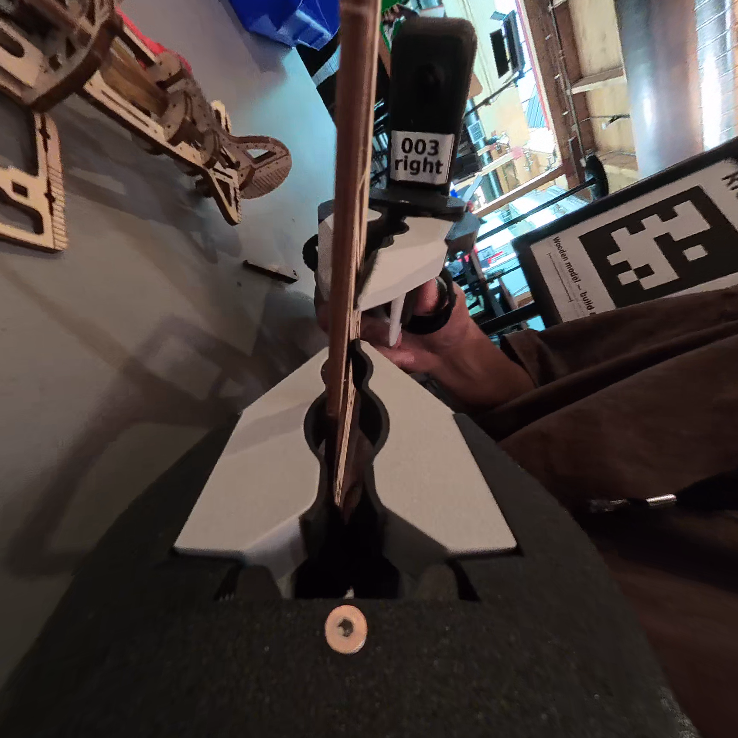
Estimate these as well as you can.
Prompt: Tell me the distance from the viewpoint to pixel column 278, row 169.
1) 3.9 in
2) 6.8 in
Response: 2

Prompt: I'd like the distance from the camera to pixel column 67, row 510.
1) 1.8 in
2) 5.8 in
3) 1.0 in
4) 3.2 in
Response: 4

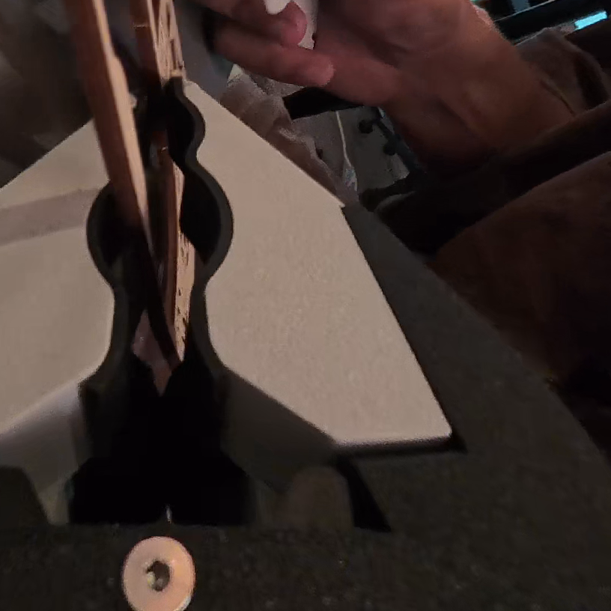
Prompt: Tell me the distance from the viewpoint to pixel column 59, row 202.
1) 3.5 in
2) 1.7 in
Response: 1

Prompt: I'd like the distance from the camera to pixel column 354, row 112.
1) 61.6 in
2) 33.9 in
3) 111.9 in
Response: 3

